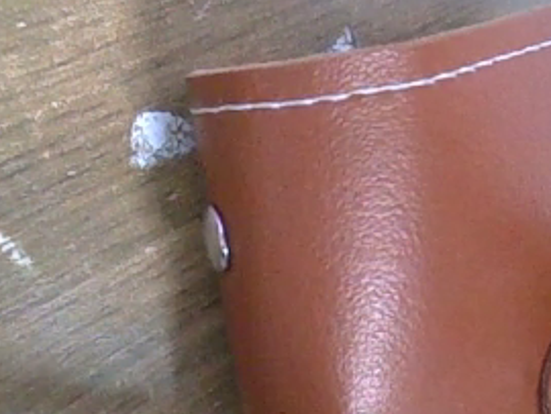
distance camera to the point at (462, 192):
8.7 cm.
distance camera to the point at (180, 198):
8.4 cm.
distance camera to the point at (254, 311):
7.8 cm.
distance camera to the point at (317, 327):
7.8 cm.
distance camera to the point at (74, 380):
7.8 cm.
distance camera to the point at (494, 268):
9.2 cm.
